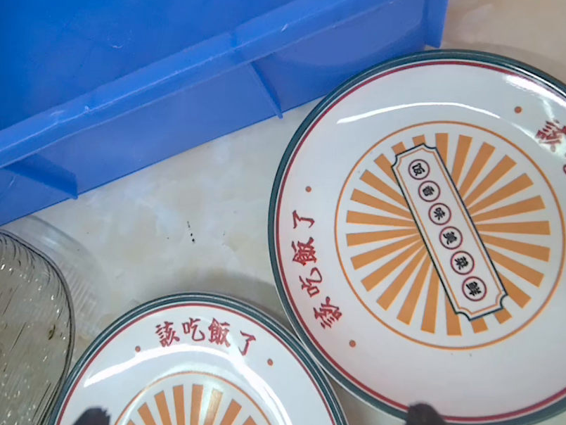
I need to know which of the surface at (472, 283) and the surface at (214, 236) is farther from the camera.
Farther: the surface at (214, 236)

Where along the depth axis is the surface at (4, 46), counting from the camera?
Roughly 37.0cm from the viewpoint.

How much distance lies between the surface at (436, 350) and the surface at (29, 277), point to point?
That's roughly 26.4cm.

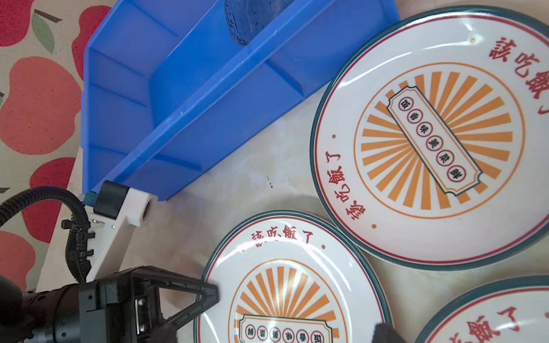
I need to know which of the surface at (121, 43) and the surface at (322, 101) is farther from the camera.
Farther: the surface at (121, 43)

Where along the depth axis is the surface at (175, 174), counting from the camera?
Roughly 33.7cm from the viewpoint.

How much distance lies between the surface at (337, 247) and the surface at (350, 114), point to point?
That's roughly 10.8cm.

